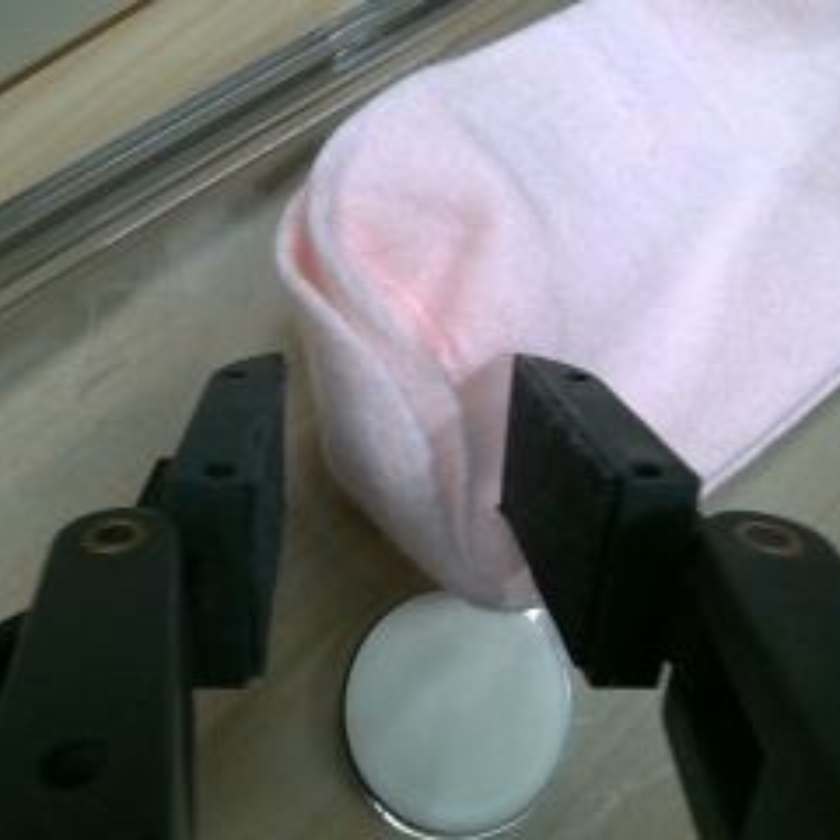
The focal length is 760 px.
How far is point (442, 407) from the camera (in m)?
0.096
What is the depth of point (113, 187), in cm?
12.6
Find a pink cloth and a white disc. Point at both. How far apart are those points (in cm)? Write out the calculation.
Pink cloth: pixel (673, 197), depth ≈ 12.2 cm
White disc: pixel (456, 684), depth ≈ 11.7 cm
Difference across the image ≈ 8.4 cm
Depth difference = 12.2 - 11.7 = 0.5 cm
Distance = sqrt(difference across the image^2 + depth difference^2) = sqrt(8.4^2 + 0.5^2) = 8.4 cm
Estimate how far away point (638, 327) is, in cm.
11.6
